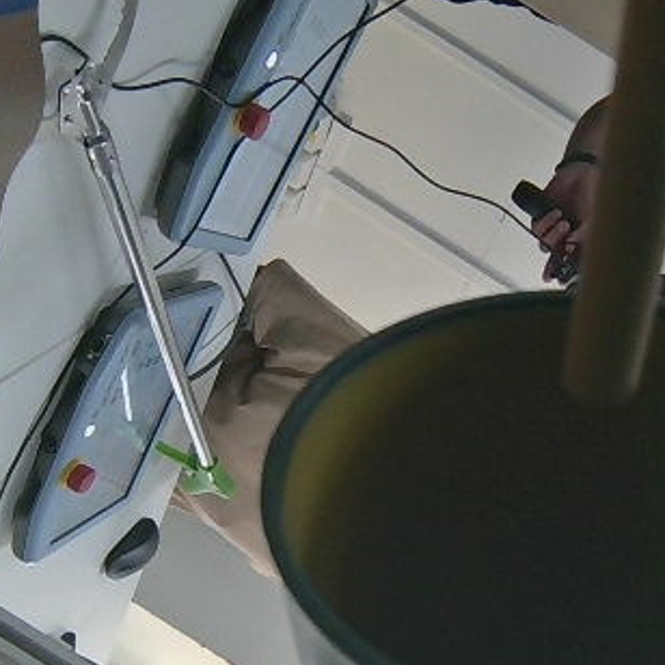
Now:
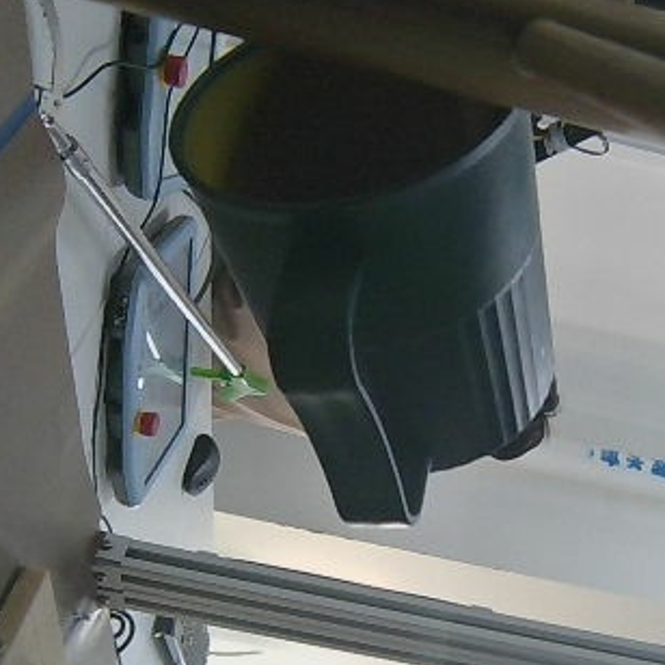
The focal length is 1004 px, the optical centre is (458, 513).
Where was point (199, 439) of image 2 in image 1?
[142, 522]
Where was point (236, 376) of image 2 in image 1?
[204, 468]
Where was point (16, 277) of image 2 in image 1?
out of view
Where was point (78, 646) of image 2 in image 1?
out of view
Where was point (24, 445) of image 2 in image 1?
out of view
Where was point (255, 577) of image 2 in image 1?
out of view
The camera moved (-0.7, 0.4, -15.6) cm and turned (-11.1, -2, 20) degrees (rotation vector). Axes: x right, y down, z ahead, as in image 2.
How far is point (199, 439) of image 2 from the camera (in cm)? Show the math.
In image 1: (142, 522)
Lens distortion: small
With the camera's turn undone = (142, 522) rotated by (11.1, 2, -20) degrees = (166, 433)
Parallax in x = 166 − 199 = -33 px
Pixels from centre = 166 − 458 = -292 px
Depth = (focal length × move right − pixels from centre × move ahead) / parallax = (1004 × (-0.7) − (-292) × (-15.6)) / (-33) = (-702.8 − 4555.2) / (-33) = -5258 / (-33) = 159.3 cm
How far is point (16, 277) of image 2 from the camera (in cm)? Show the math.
In image 1: out of view, so can't triangulate
Depth ≈ 54.9 cm
